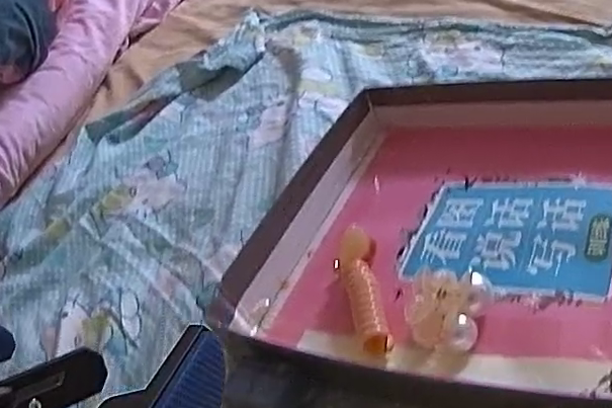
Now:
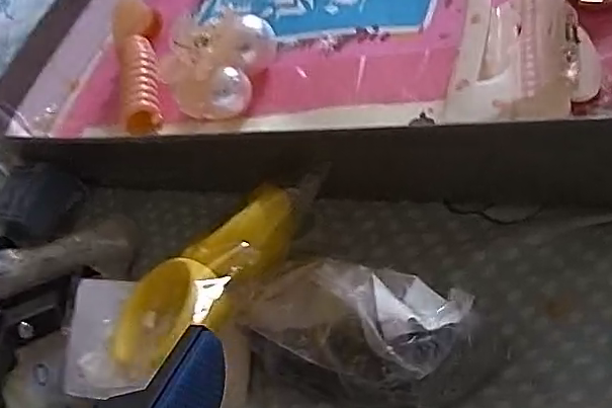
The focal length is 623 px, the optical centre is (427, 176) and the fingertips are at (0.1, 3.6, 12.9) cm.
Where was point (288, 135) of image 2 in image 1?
[522, 389]
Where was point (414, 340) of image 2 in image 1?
out of view
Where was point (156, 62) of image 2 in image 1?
[378, 287]
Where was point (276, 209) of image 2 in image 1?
out of view
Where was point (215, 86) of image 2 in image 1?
[451, 330]
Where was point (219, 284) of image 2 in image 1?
out of view
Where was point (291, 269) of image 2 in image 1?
out of view
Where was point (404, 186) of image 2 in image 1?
out of view
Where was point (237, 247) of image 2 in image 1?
out of view
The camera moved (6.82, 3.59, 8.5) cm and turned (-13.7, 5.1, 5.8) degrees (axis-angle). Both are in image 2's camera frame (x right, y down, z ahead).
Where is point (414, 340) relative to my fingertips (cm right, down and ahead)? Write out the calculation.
In image 1: out of view, so can't triangulate
Estimated depth ≈ 13.0 cm
Right of the camera = (x - centre x) × depth / focal length = (414 - 427) × 13.0 / 623 = -0.3 cm
Down from the camera = (y - centre y) × depth / focal length = (340 - 176) × 13.0 / 623 = 3.4 cm
Offset = (right, down, depth) - fingertips = (-0.3, 3.4, 13.0) - (0.1, 3.6, 12.9) = (-0.4, -0.2, 0.1) cm
Between the fingers? yes
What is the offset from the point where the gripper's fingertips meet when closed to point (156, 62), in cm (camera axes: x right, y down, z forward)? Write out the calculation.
In image 1: (378, 287)
Lens distortion: too large to triangulate
Estimated depth ≈ 26.3 cm
Right of the camera ≈ -12.4 cm
Down from the camera ≈ -5.2 cm
Offset = (right, down, depth) - fingertips = (-12.4, -5.2, 26.3) - (0.1, 3.6, 12.9) = (-12.5, -8.8, 13.4) cm
Between the fingers? no
